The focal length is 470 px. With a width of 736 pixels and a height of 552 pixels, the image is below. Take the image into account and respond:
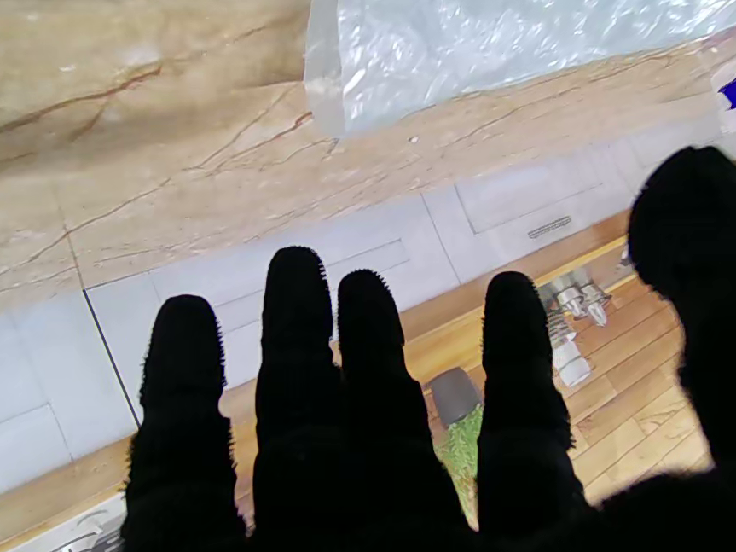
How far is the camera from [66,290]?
38.1 centimetres

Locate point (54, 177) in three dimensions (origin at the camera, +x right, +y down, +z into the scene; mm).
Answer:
(-136, -43, 209)

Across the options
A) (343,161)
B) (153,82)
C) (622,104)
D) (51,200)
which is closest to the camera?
(153,82)

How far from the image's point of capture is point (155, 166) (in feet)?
0.769

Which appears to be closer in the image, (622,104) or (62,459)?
(62,459)

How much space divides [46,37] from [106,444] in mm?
355

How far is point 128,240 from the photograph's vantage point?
1.052 feet

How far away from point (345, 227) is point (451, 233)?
13.4cm

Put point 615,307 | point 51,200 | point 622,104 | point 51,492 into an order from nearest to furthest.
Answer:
point 51,200
point 51,492
point 622,104
point 615,307

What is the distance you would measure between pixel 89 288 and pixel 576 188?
0.602m

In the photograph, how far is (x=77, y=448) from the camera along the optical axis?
38.8 cm

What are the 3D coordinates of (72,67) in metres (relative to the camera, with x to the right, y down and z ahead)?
(-0.093, -0.065, 0.149)

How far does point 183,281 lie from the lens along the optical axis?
436mm

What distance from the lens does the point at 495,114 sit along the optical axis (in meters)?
0.359

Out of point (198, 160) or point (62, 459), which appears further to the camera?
point (62, 459)

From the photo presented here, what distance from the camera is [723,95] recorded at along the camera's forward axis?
1.655 feet

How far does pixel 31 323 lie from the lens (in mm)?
387

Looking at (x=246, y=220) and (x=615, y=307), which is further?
(x=615, y=307)

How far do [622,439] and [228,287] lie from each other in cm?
46.9

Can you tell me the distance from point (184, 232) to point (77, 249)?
69 mm

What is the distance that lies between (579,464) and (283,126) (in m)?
0.473

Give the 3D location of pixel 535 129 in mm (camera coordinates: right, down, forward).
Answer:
(165, -144, 447)

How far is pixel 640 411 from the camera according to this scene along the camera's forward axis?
1.799 feet
